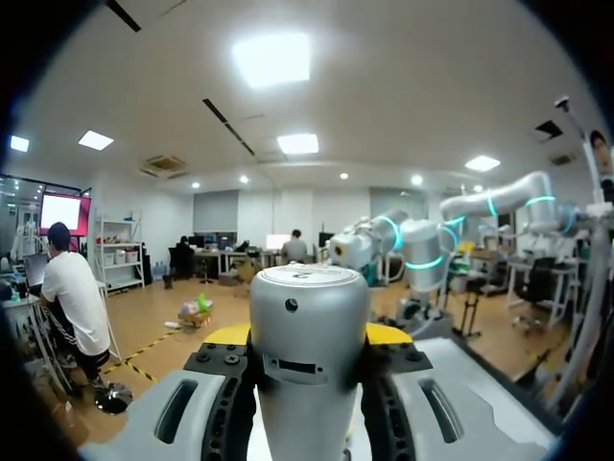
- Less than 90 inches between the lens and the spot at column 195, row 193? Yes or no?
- no
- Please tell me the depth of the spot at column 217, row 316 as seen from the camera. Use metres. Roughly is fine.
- 2.50 metres
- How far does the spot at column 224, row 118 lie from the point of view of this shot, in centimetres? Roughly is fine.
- 212 centimetres
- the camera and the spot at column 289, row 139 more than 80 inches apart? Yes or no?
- yes
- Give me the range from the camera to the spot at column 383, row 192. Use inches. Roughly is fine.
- 191 inches
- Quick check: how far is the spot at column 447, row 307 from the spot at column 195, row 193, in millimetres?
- 6460 millimetres
